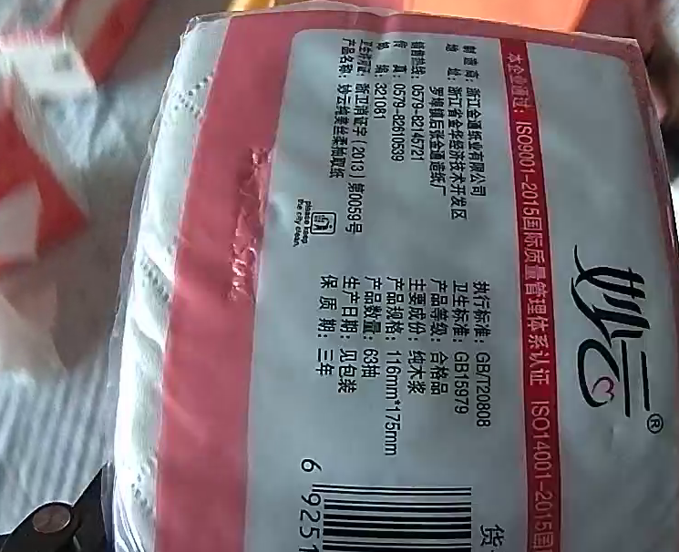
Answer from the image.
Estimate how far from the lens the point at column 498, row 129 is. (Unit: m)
0.082 m.
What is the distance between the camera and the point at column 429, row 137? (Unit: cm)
8.2 cm.
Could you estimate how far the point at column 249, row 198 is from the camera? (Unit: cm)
8.0 cm.
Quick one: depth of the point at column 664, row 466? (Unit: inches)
2.6 in.
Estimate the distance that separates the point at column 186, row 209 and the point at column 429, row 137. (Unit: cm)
3.8 cm.
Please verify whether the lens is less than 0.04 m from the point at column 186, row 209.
No.
